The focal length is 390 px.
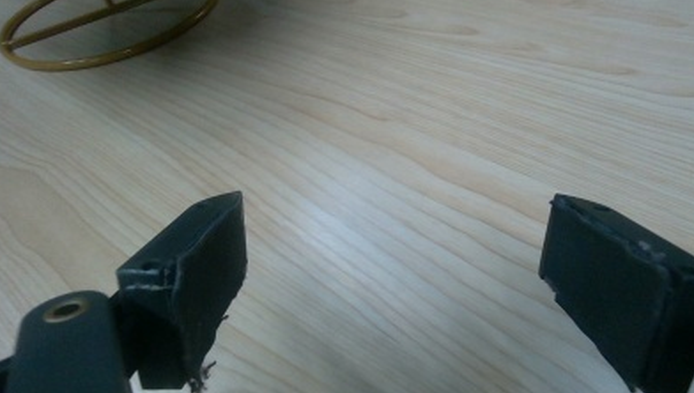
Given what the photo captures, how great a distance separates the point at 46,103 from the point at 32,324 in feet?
0.730

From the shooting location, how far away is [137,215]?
16.4 centimetres

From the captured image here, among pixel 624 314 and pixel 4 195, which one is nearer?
pixel 624 314

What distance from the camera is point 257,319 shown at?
128 mm

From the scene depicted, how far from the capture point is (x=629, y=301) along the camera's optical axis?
0.224 ft

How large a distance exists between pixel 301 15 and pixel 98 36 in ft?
0.478

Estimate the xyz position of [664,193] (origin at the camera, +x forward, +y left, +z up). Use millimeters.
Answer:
(143, -121, 1)

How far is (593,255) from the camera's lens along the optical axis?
7.7 cm

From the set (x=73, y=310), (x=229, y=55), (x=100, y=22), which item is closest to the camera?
(x=73, y=310)

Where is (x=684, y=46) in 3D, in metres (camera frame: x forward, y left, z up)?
(0.198, -0.178, 0.079)

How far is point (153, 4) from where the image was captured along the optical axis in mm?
299

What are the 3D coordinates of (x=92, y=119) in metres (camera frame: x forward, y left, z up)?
(0.211, 0.138, 0.042)

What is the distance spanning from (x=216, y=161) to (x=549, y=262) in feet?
0.470

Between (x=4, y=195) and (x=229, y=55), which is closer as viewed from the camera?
(x=4, y=195)

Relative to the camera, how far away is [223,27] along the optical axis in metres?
0.264

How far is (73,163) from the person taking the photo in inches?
7.43

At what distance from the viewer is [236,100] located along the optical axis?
0.208 metres

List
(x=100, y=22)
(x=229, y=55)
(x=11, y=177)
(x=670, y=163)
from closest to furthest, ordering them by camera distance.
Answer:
(x=670, y=163) < (x=11, y=177) < (x=229, y=55) < (x=100, y=22)

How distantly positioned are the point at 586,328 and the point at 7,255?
0.663 ft

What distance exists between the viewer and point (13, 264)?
153 mm

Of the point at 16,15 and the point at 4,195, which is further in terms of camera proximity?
the point at 16,15

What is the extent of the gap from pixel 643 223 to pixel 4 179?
0.276m

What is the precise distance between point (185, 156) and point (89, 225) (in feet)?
0.160
